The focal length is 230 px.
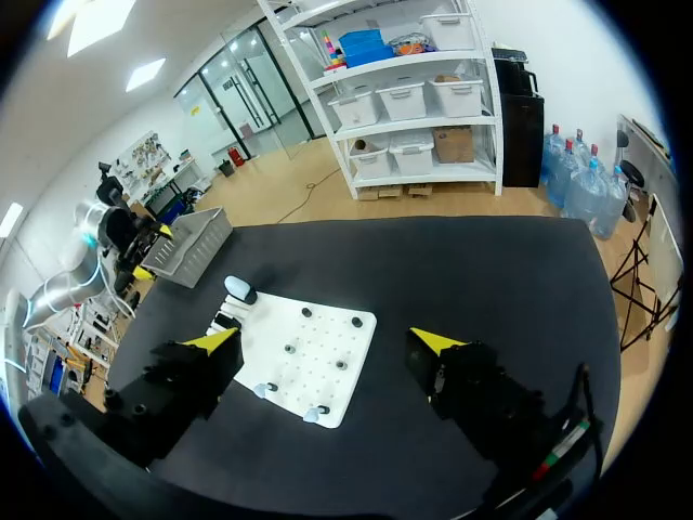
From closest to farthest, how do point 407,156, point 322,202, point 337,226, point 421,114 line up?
point 337,226
point 421,114
point 407,156
point 322,202

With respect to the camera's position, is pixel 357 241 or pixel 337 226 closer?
pixel 357 241

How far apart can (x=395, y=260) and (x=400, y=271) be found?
0.022 m

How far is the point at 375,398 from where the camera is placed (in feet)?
0.723

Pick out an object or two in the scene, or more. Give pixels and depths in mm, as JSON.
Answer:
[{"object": "grey box", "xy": [196, 244], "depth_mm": 507}]

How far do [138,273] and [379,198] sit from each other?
1.662 m

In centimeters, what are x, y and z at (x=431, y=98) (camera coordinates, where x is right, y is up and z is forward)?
(67.2, 105.7, 119.2)

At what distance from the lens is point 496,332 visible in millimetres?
210

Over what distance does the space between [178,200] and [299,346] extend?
13.279ft

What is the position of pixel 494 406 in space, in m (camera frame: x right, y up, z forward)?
(0.047, -0.045, 0.042)

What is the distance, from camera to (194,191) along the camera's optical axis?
3672mm

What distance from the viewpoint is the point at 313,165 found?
8.628ft

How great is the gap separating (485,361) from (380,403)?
7.84 inches

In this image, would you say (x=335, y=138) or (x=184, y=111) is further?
(x=184, y=111)

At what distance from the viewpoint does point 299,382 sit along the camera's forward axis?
0.259 meters

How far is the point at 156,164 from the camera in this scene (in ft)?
10.478

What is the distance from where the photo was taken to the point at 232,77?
2871mm

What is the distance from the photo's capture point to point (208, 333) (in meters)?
0.374
